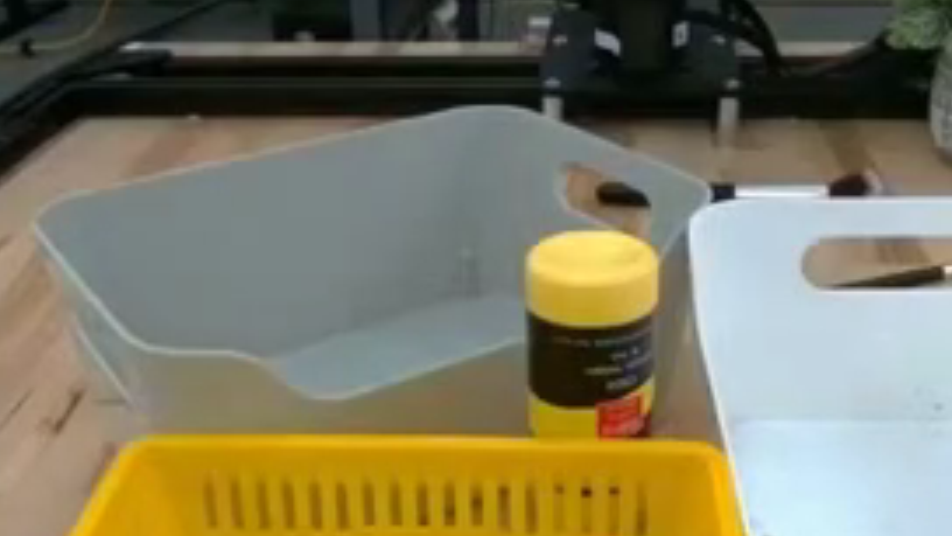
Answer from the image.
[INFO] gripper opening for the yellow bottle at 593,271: 3.1 cm
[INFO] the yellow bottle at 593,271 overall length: 5.2 cm
